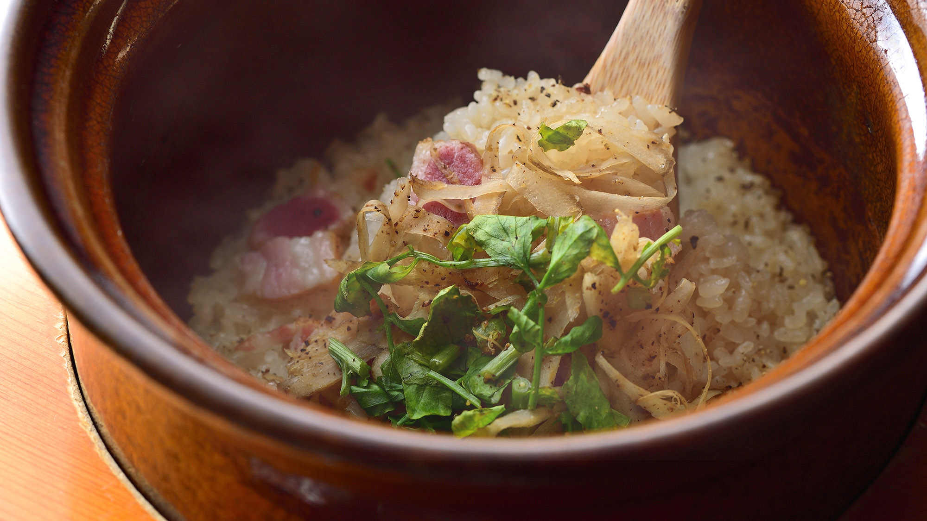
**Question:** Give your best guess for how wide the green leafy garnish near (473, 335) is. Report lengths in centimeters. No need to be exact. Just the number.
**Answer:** 5

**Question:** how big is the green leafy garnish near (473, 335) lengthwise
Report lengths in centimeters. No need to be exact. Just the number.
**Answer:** 9

